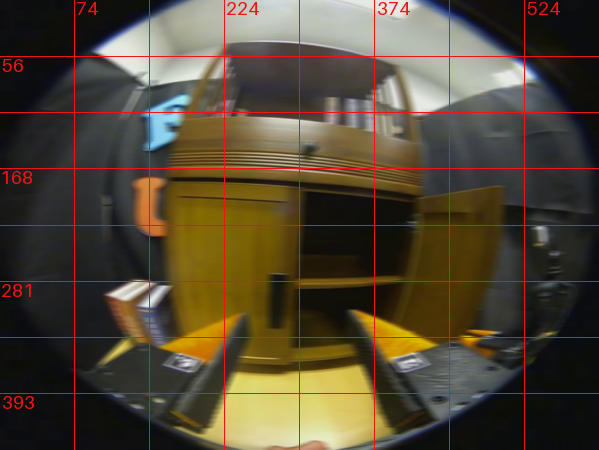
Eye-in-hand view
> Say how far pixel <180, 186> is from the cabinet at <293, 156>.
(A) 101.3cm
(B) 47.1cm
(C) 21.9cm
(C) 21.9cm
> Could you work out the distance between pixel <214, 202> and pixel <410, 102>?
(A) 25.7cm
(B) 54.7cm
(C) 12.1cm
(B) 54.7cm
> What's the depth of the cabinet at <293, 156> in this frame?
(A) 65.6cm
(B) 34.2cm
(B) 34.2cm
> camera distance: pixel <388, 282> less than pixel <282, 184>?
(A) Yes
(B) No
(B) No
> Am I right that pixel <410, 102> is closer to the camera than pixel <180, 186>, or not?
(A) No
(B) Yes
(A) No
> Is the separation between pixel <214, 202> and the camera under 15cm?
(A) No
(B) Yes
(A) No
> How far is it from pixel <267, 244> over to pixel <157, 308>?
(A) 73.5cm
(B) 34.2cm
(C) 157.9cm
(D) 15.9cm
(B) 34.2cm
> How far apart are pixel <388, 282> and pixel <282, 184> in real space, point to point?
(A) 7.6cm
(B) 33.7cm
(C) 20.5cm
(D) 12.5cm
(B) 33.7cm
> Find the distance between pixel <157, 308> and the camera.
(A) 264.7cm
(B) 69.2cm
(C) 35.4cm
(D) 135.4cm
(C) 35.4cm
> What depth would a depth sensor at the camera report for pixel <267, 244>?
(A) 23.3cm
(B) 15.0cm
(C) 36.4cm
(C) 36.4cm
